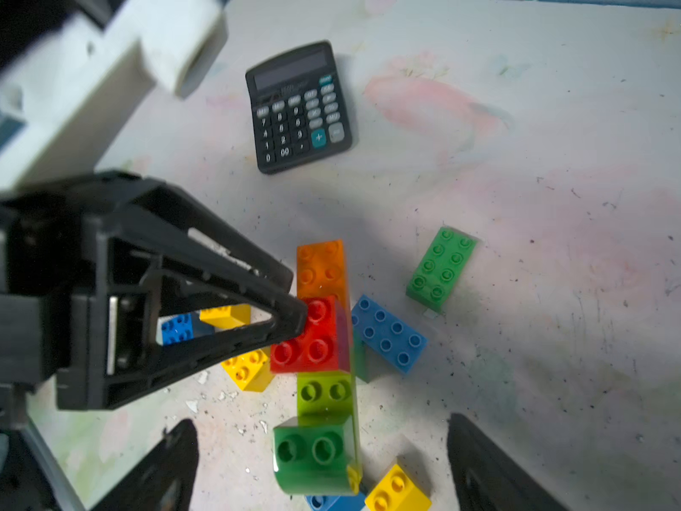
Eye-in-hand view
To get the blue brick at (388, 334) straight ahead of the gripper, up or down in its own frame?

Down

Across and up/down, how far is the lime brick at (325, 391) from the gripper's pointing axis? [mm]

5 millimeters right, 38 millimeters down

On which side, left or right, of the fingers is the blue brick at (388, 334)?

Right

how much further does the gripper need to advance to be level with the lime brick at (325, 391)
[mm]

47 millimeters

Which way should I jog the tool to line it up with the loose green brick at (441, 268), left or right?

Right

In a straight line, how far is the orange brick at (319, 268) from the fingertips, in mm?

90 millimeters

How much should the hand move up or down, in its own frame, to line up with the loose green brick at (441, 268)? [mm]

25 millimeters down

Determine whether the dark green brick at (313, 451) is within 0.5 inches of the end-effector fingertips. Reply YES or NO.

NO

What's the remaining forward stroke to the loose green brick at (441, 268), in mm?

158 millimeters

